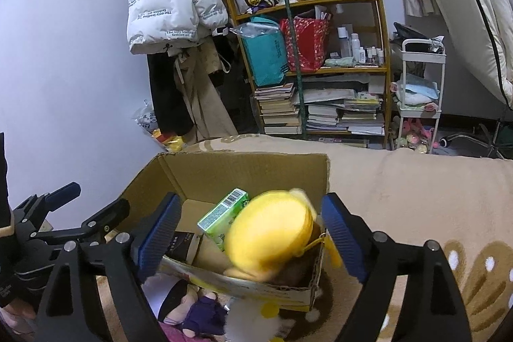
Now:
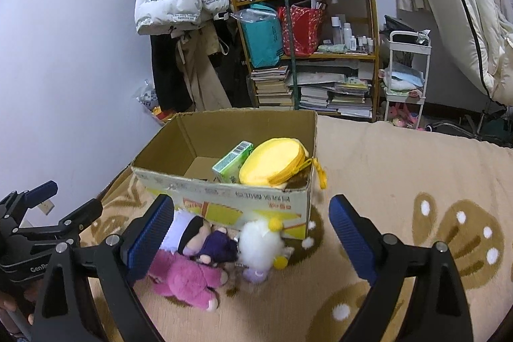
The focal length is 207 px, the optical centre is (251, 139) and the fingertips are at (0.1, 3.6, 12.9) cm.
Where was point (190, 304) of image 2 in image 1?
out of view
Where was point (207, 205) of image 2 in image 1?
[188, 276]
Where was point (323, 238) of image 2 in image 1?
[331, 311]
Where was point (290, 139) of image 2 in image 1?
[294, 196]
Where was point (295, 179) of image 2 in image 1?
[297, 261]
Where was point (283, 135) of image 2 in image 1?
[285, 186]
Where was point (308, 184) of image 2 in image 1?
[313, 279]
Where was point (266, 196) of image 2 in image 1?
[256, 288]
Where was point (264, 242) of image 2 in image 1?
[256, 331]
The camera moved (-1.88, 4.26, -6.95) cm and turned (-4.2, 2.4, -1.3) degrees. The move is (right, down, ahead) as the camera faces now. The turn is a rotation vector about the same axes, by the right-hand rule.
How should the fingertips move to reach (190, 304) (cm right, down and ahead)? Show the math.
In image 1: out of view, so can't triangulate
Depth ≈ 19.7 cm
Right of the camera ≈ -8.0 cm
Down from the camera ≈ 21.5 cm
From the fingertips = (right, down, depth) − fingertips = (-8.0, 21.5, 19.7) − (0.1, 3.6, 12.9) = (-8.1, 17.9, 6.8) cm
Would the fingertips close on that exact spot? no
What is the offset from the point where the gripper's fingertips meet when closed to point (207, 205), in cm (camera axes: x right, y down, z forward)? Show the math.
In image 1: (188, 276)
Lens distortion: too large to triangulate
Depth ≈ 24.7 cm
Right of the camera ≈ -5.5 cm
Down from the camera ≈ 8.3 cm
From the fingertips = (right, down, depth) − fingertips = (-5.5, 8.3, 24.7) − (0.1, 3.6, 12.9) = (-5.6, 4.7, 11.8) cm
Would the fingertips close on that exact spot? no
